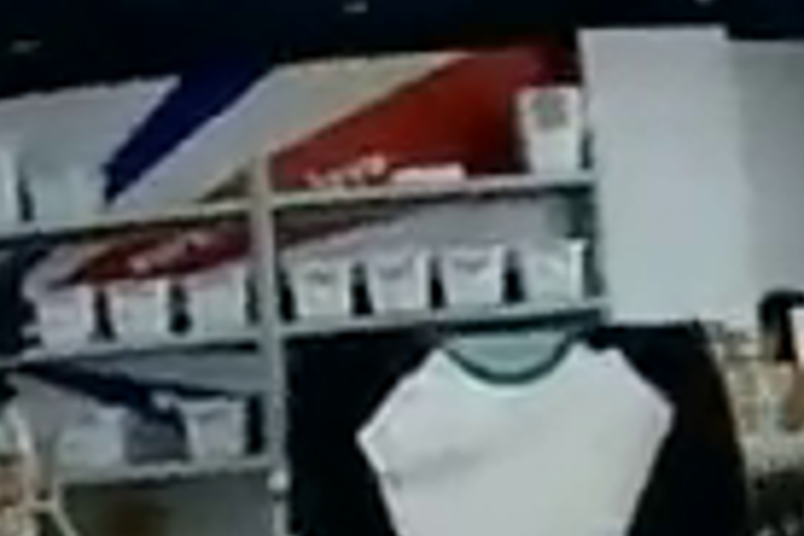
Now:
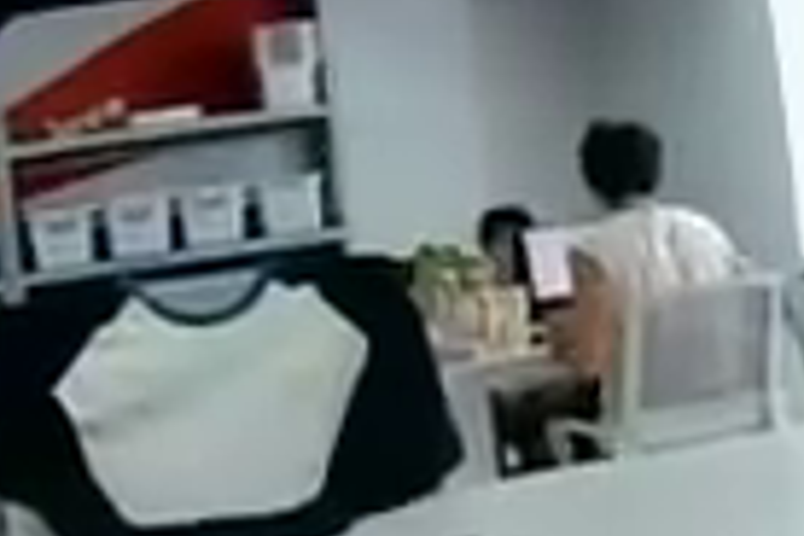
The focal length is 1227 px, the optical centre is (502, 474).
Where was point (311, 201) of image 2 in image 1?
[573, 268]
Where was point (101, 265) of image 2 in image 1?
[362, 319]
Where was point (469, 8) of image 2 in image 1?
[733, 82]
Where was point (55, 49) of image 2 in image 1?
[318, 101]
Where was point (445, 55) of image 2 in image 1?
[709, 128]
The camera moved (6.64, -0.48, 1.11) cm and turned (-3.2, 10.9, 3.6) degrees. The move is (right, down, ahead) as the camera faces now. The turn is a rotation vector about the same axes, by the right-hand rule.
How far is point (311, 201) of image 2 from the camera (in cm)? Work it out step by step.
In image 1: (573, 268)
Lens distortion: too large to triangulate
Depth ~ 516.3 cm
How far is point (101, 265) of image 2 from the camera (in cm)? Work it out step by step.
In image 1: (362, 319)
Lens distortion: too large to triangulate
Depth ~ 488.6 cm
